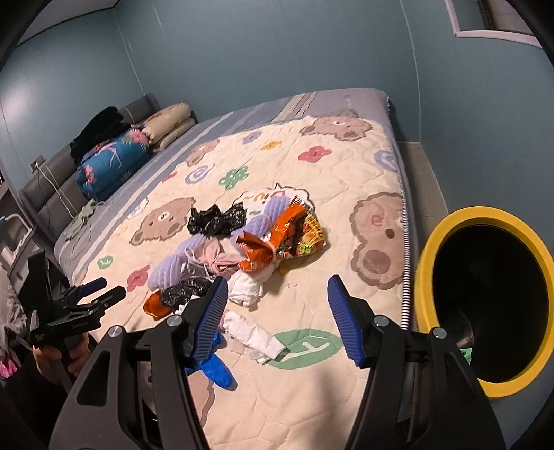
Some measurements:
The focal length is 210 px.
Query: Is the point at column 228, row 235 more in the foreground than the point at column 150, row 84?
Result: Yes.
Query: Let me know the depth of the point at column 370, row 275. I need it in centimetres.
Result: 24.5 cm.
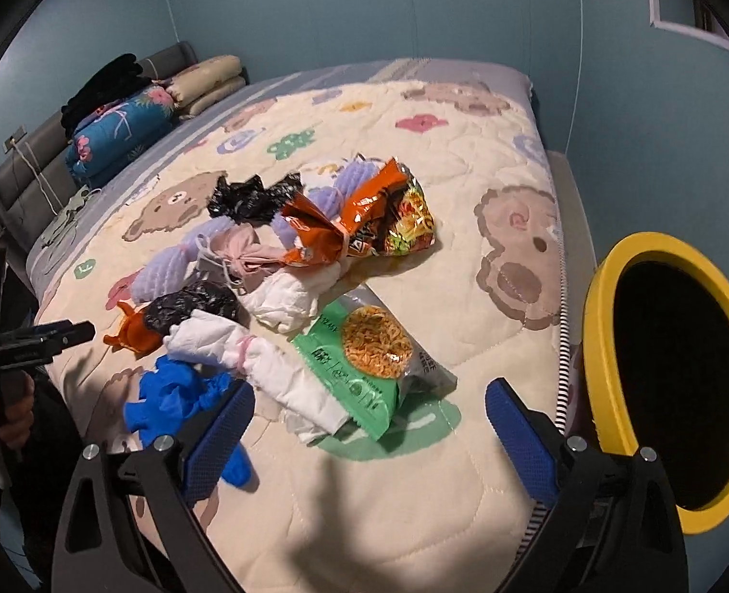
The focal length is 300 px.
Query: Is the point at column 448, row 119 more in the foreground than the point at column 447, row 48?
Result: Yes.
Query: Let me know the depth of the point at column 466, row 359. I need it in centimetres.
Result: 17.9 cm.
